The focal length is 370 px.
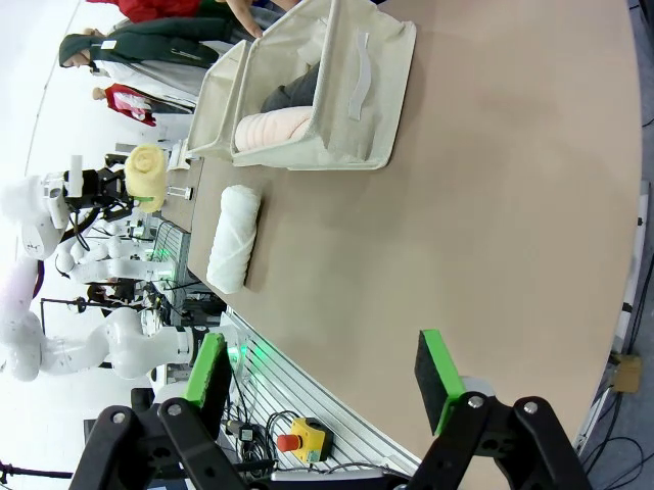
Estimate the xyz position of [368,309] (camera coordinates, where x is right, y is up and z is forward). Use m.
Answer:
(0.050, -0.071, 0.454)

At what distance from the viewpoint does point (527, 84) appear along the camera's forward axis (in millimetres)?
301

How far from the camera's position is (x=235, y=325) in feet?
3.765

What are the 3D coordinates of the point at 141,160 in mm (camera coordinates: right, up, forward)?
(-344, 169, 610)

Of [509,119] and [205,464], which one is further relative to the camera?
[509,119]

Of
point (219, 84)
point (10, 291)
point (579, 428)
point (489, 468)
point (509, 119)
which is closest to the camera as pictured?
point (579, 428)

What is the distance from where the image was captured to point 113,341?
86.2 cm

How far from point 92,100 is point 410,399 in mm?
5310

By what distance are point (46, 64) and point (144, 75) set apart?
3567 mm

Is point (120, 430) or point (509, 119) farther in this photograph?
point (509, 119)

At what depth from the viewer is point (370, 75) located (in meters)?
0.420

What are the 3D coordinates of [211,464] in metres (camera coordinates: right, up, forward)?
(-0.028, -0.050, 0.074)

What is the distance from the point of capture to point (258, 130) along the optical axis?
0.525 m

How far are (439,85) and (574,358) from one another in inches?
12.91

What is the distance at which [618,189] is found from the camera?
228 millimetres

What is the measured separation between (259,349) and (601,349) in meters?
0.913

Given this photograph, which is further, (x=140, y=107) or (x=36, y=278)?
(x=140, y=107)

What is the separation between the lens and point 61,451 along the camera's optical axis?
2.659 metres

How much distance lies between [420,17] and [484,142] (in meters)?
0.232

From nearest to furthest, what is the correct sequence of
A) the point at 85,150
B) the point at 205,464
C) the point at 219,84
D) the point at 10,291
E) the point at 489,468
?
the point at 205,464 < the point at 489,468 < the point at 10,291 < the point at 219,84 < the point at 85,150

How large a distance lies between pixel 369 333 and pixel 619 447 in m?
1.063

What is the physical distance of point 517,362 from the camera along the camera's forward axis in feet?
0.939

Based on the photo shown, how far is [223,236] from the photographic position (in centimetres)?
71.6
